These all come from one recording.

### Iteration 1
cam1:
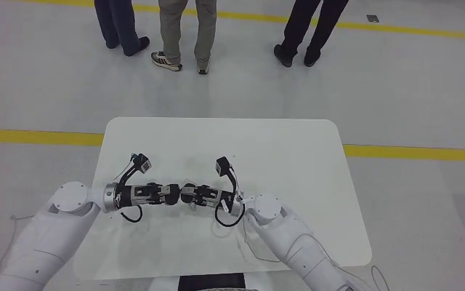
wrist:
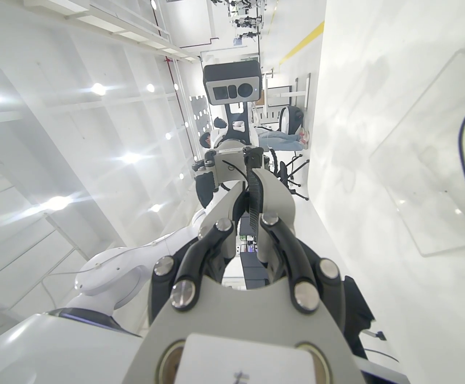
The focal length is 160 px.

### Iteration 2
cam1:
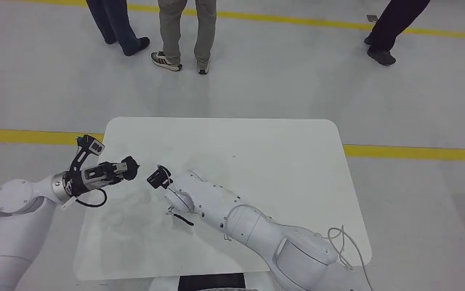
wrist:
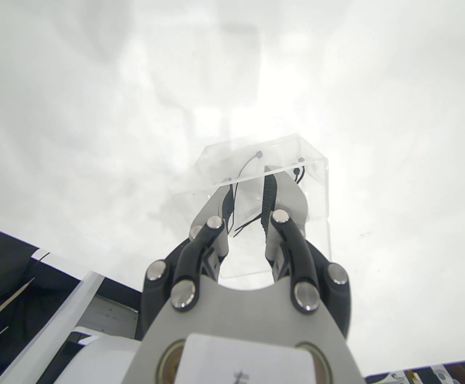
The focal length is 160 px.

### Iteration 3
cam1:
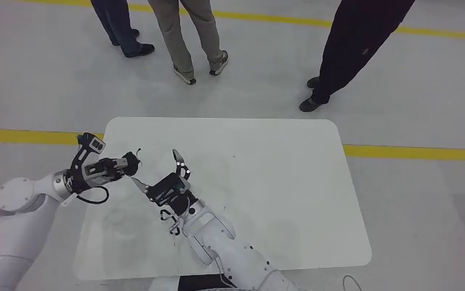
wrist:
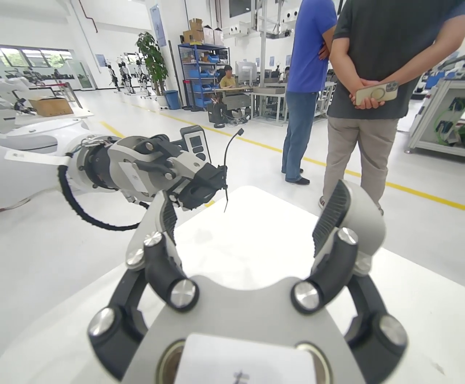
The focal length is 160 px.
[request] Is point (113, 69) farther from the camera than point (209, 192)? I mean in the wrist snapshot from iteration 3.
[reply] yes
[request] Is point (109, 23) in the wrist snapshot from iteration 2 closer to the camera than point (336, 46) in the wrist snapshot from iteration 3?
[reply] yes
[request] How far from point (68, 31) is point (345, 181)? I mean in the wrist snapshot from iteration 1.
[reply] 6.0 meters
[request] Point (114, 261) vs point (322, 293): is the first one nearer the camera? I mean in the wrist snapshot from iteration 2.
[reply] no
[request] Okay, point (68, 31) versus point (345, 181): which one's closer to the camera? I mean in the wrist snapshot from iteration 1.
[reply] point (345, 181)
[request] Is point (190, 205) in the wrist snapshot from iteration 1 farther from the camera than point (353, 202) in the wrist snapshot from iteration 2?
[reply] yes
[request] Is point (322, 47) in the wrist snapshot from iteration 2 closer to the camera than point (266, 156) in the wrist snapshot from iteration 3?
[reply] yes
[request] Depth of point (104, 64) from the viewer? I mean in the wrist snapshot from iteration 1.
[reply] 4.1 meters
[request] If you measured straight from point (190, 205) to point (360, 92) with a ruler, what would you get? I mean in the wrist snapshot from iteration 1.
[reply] 7.0 meters
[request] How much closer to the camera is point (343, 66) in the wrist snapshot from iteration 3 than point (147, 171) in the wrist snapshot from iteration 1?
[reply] 4.1 meters
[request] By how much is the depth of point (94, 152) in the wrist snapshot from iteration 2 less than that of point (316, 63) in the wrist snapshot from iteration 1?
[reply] 1.9 meters
